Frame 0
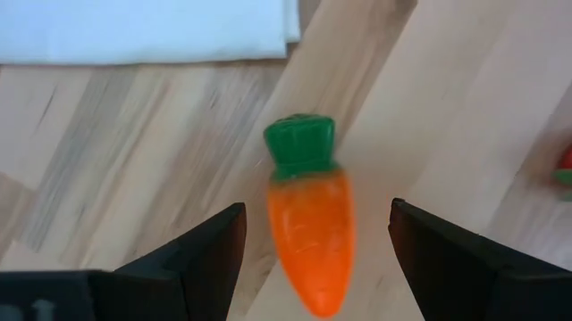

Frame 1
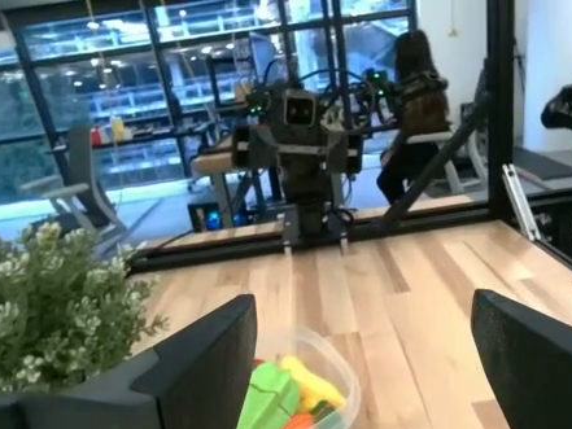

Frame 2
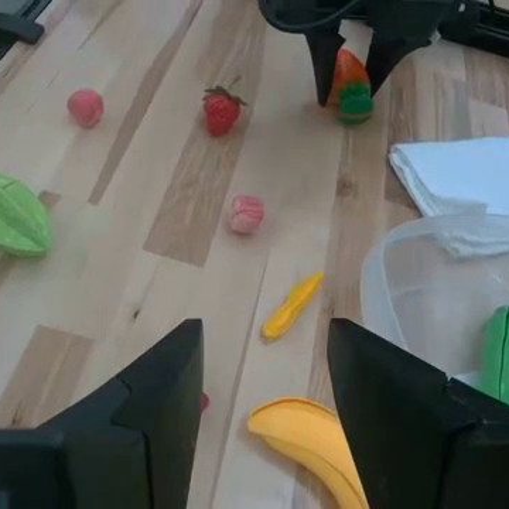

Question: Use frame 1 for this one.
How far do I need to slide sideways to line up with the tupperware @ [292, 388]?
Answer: 3.8 cm to the left or so.

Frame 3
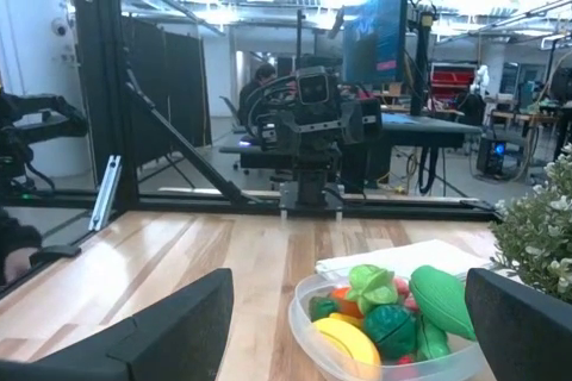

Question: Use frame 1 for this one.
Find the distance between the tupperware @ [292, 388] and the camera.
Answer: The depth is 36.4 cm.

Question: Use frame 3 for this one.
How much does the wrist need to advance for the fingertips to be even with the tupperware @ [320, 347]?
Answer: 17.1 cm from the fingertips.

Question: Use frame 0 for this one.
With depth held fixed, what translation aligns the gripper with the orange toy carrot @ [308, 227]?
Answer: Roughly 0.2 cm to the left and 1.5 cm down.

